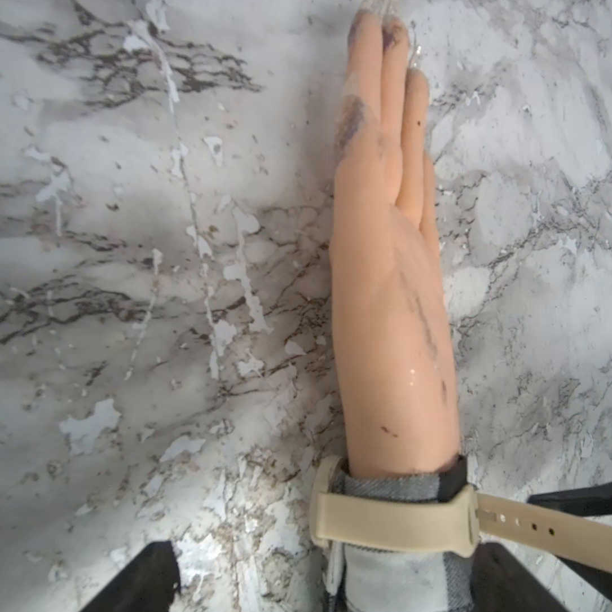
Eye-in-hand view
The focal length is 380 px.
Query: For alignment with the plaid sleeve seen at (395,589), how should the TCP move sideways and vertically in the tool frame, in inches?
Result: Slide 1.0 in to the right and 1.6 in down.
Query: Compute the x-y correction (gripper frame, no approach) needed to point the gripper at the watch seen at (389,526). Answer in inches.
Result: The sideways and vertical offset from the gripper's axis to the watch seen at (389,526) is 0.9 in to the right and 0.8 in down.
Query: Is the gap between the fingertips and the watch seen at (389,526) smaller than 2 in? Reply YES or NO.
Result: YES
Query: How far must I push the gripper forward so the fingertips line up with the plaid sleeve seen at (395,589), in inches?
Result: Roughly 0.7 in.
